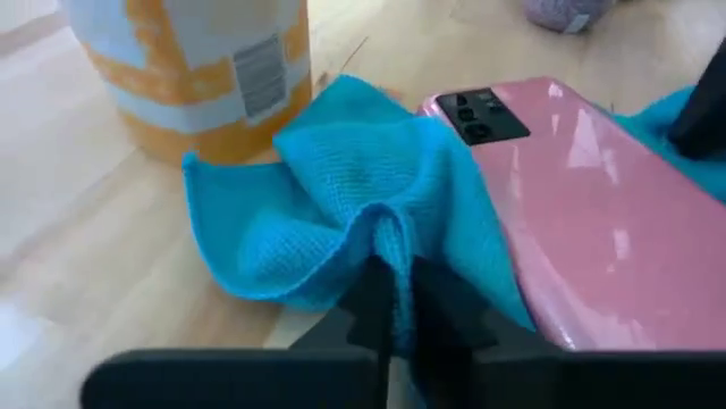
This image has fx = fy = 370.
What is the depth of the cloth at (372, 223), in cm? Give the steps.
Physical span ≈ 8.6 cm
Endpoints: (215, 276), (484, 186)
Apparent span = √((484 - 215)² + (276 - 186)²) = 284 px
Distance = focal length · physical span / apparent span = 370 · 8.6 / 284 = 11.2 cm
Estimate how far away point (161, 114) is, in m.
0.13
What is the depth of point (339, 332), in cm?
6.2
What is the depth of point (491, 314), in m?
0.07
